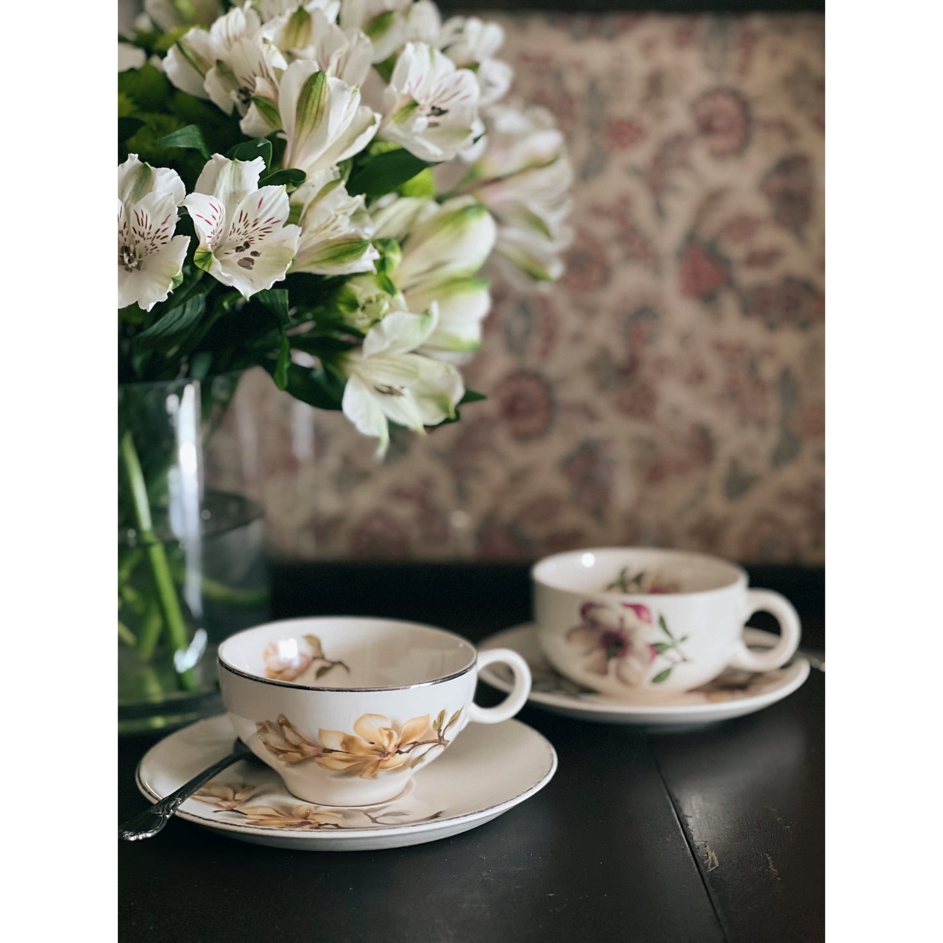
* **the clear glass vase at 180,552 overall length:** 0.148 metres.
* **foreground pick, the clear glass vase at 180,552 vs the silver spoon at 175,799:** The silver spoon.
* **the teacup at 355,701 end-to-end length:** 0.108 metres.
